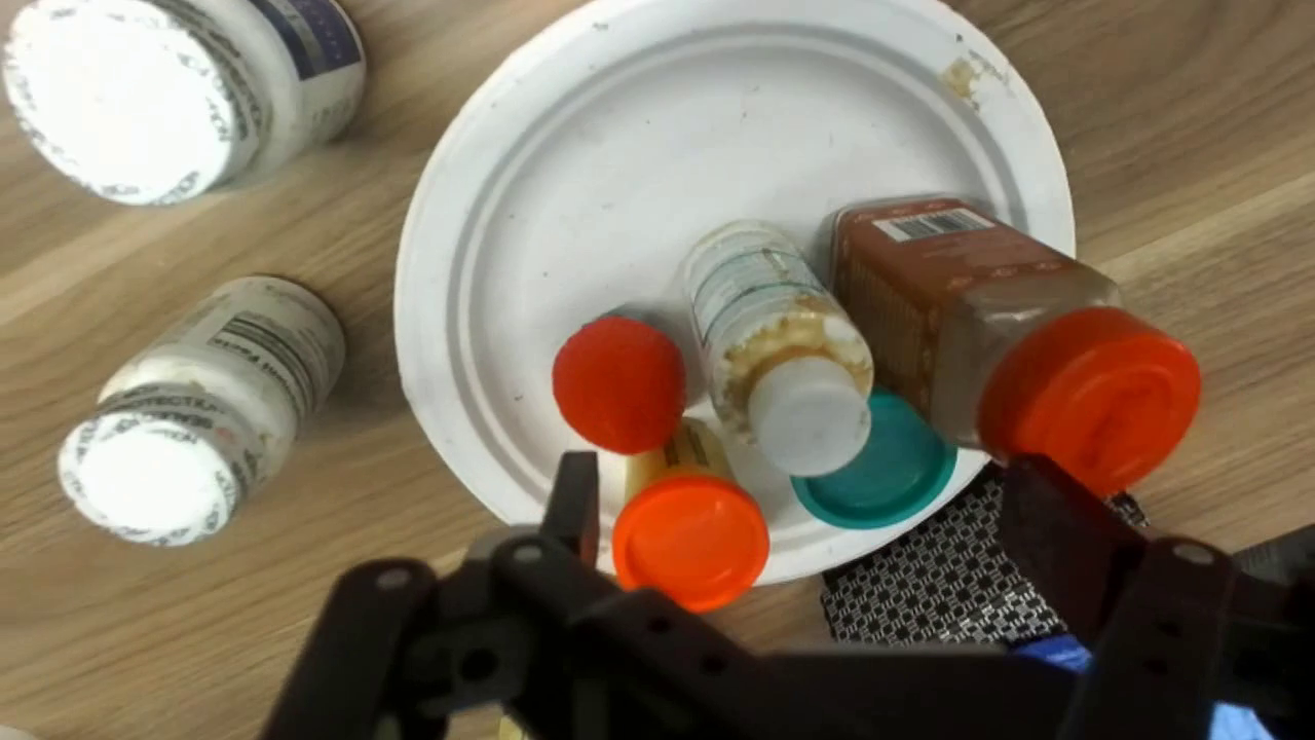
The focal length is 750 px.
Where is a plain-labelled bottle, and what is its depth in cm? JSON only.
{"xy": [212, 407], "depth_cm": 18.5}
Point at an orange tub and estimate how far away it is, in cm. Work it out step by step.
Position in the image: (689, 539)
Edges: (615, 566), (743, 489)
Apparent span = √((743 − 615)² + (566 − 489)²) = 149 px
Real span ≈ 4.8 cm
Depth = focal length × real span ÷ apparent span = 750 × 4.8 ÷ 149 = 24.2 cm
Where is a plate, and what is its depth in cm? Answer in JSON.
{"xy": [617, 153], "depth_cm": 23.0}
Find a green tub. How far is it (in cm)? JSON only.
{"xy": [884, 472], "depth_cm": 23.1}
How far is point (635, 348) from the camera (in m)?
0.231
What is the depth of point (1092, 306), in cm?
15.9
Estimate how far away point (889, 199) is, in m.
0.243
